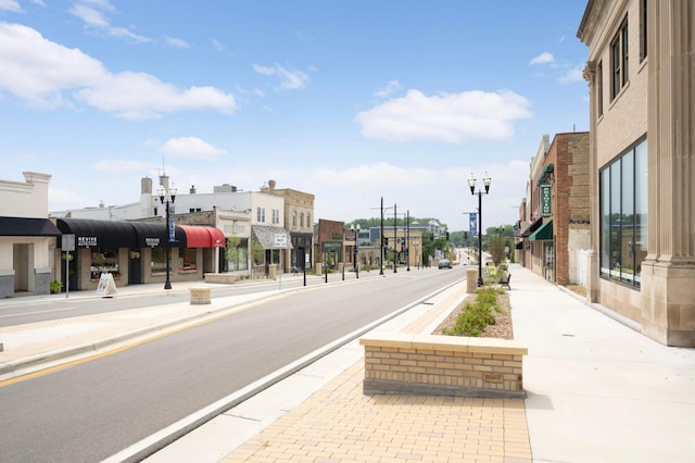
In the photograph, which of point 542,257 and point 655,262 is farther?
point 542,257

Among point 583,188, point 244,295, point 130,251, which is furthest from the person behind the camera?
point 130,251

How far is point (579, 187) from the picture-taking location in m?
29.5

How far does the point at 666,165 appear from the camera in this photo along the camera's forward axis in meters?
11.3

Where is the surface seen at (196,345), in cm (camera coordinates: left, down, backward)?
(353, 265, -1191)

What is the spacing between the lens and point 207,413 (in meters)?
7.03

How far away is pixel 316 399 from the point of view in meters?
7.45

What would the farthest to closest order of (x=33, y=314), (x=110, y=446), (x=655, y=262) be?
(x=33, y=314) → (x=655, y=262) → (x=110, y=446)

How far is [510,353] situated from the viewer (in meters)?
6.84

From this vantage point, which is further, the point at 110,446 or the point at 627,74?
the point at 627,74

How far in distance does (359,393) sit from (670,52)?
999 cm

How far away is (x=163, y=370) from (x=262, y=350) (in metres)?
2.43

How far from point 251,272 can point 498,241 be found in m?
27.6

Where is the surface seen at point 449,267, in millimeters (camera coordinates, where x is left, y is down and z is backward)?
(-15332, 5493, -77125)

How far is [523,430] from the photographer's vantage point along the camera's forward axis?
5.86 metres

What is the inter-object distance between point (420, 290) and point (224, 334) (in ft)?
55.9

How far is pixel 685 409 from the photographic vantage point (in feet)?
21.8

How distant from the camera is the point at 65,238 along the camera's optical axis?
85.5ft

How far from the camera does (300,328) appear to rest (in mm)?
14492

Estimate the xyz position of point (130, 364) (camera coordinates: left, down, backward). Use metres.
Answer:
(4.21, 2.59, -9.93)

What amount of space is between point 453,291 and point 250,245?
80.6ft

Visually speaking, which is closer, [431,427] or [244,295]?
[431,427]

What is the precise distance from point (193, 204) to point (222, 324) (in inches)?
1589
